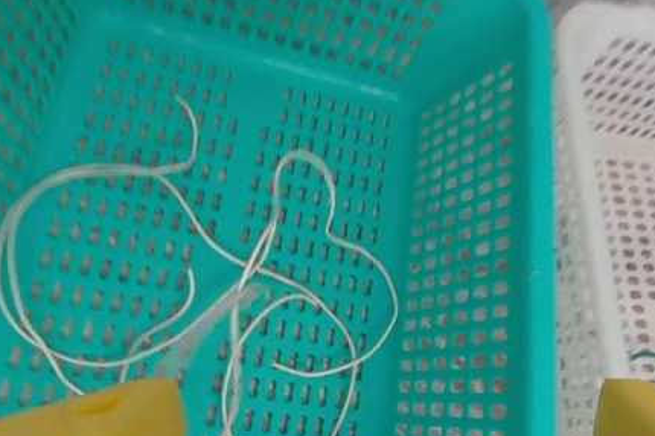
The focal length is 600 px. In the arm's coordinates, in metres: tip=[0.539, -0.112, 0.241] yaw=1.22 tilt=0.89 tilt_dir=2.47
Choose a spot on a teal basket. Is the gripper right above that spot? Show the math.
Teal basket: pixel (479, 125)
Where the gripper would land: (220, 424)
Offset right in the picture ≈ 0.111 m
Offset up in the picture ≈ 0.148 m
Picture right, in the arm's axes = (cos(yaw), sin(yaw)) = (cos(1.22), sin(1.22)) = (0.344, 0.939)
Picture up, in the arm's axes = (-sin(yaw), cos(yaw)) = (-0.939, 0.344)
Move = offset right × picture right + offset up × picture up = 0.111 × (0.344, 0.939) + 0.148 × (-0.939, 0.344) = (-0.101, 0.155) m
New position = tip + move = (0.539, -0.112) + (-0.101, 0.155) = (0.438, 0.043) m
Length of the move = √((-0.101)² + 0.155²) = 0.185 m
Lined up (within 0.02 m)? 0.185 ≥ 0.02, so no
